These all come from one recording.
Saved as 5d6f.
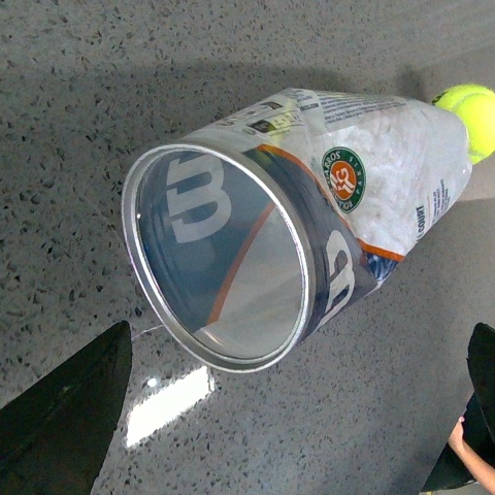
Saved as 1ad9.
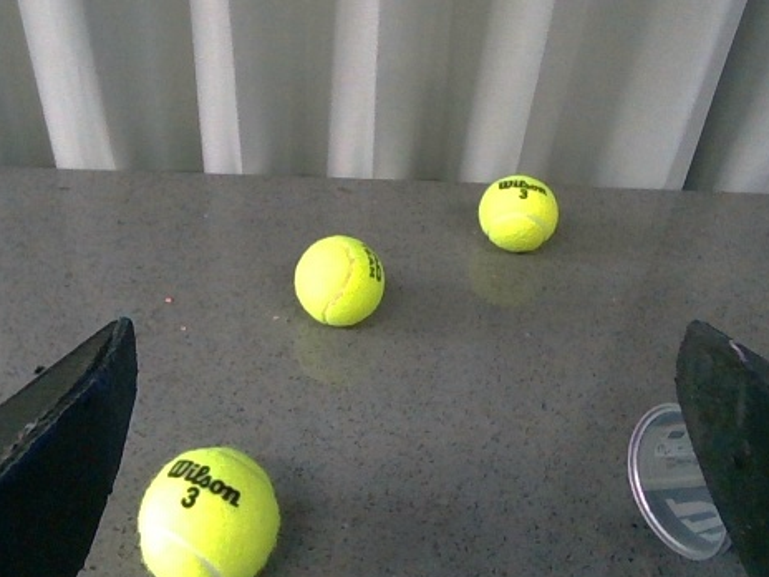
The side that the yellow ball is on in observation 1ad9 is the left.
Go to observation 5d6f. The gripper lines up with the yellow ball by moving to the right.
